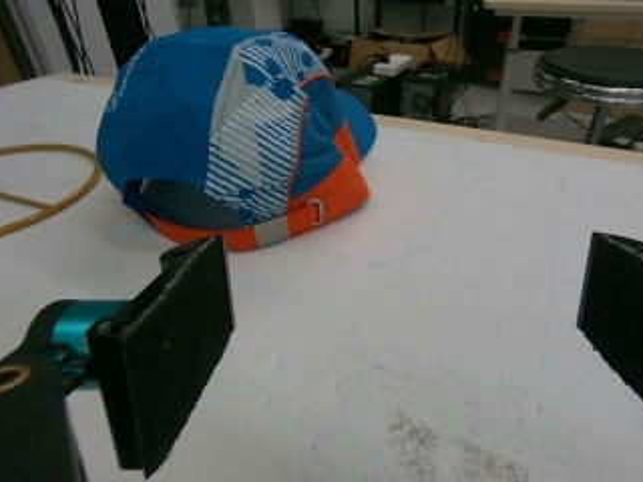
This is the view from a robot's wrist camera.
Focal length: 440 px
In a horizontally flipped copy of this image, which side of the cap at (234, 137) would the round black stool at (609, 75) be on, left or right?
Answer:
left
Is it correct to say that the cap at (234, 137) sits farther from the camera than the round black stool at (609, 75)?
Answer:
no
If the image were rotated a full 360 degrees, which side would the round black stool at (609, 75) be on, right or left?
Answer:
right
